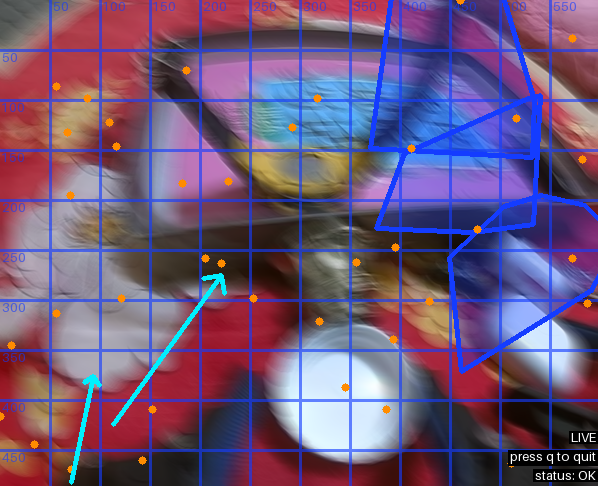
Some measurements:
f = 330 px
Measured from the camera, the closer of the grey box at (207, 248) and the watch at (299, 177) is the grey box.
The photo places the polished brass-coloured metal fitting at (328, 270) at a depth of 4.8 inches.
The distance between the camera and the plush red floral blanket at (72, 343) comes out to 4.1 inches.
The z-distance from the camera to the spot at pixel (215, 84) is 9.2 inches.
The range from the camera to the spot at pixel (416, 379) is 4.0 inches.
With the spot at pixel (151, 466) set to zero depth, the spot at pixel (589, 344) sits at 2.4 inches.
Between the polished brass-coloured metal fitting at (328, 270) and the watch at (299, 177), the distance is 2.0 inches.
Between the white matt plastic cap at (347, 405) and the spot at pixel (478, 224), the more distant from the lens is the spot at pixel (478, 224).
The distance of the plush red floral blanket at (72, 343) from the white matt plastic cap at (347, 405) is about 4.3 inches.
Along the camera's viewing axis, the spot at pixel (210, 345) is 4.7 inches out.
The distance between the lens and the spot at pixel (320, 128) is 8.0 inches.
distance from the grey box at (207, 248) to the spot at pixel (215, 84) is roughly 6.7 inches
